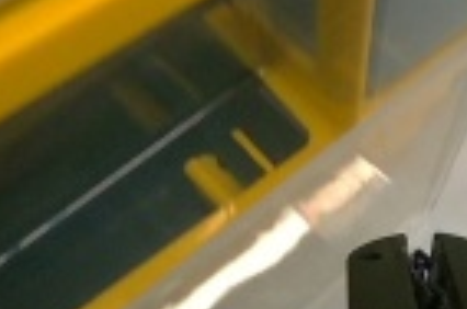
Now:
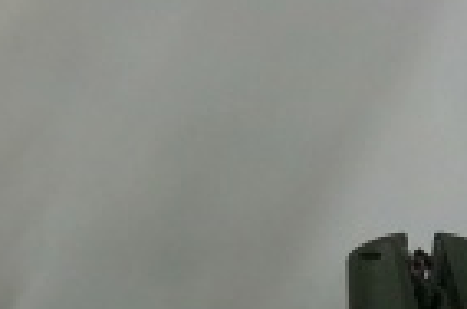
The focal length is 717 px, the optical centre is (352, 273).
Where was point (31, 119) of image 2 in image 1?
out of view
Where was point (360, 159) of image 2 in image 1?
out of view
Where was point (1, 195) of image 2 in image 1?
out of view
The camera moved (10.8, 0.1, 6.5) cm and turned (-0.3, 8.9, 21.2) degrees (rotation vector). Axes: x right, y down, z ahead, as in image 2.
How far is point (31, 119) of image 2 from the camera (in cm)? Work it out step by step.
Same point in image 1: out of view, so can't triangulate
Estimated depth ≈ 17.3 cm
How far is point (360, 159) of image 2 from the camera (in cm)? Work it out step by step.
Same point in image 1: out of view, so can't triangulate
Estimated depth ≈ 17.4 cm
